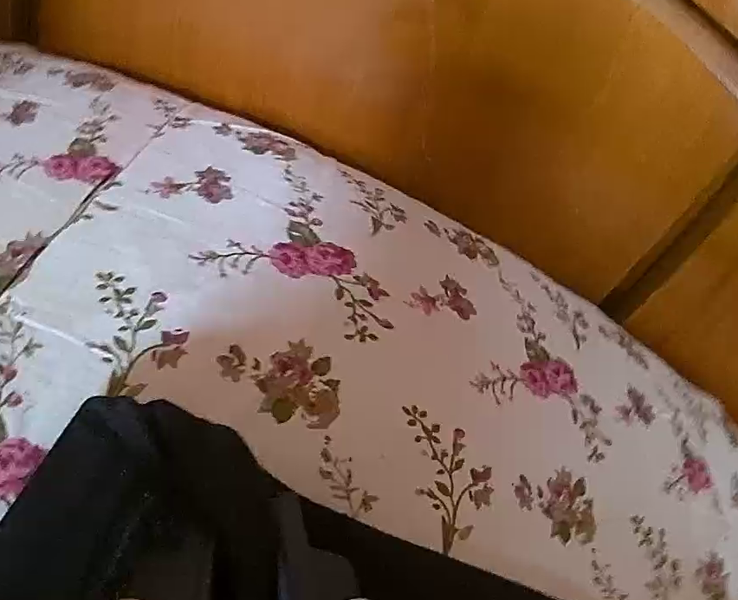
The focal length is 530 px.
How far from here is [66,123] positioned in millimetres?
185

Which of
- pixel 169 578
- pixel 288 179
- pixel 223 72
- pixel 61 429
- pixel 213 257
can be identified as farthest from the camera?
pixel 223 72

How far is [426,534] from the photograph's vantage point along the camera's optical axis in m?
0.14

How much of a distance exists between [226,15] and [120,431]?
21.1 centimetres

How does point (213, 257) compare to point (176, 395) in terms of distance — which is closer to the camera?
point (176, 395)

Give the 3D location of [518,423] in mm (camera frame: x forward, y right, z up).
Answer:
(178, 54, -41)

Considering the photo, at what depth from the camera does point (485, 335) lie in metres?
0.20

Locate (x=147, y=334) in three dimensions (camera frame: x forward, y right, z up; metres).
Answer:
(0.141, -0.062, -0.009)

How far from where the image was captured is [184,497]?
0.11m

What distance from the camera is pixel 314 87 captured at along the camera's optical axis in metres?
0.25

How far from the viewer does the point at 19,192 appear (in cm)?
15.3

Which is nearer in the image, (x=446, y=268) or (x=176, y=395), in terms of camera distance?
(x=176, y=395)

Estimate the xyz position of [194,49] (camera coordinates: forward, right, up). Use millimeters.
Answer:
(246, -84, 134)

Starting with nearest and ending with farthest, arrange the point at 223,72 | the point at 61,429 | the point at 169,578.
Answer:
1. the point at 169,578
2. the point at 61,429
3. the point at 223,72

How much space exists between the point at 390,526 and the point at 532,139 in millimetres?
193

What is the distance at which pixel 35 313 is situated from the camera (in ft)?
0.42

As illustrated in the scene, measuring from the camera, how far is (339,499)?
0.437 ft

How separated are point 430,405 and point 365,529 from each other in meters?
0.05

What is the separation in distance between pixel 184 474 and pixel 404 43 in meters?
0.21

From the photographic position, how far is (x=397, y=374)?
0.17 m

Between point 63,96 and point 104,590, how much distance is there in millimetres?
206

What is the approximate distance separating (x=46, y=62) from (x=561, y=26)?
24.9cm

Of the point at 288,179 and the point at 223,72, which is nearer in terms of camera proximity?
the point at 288,179
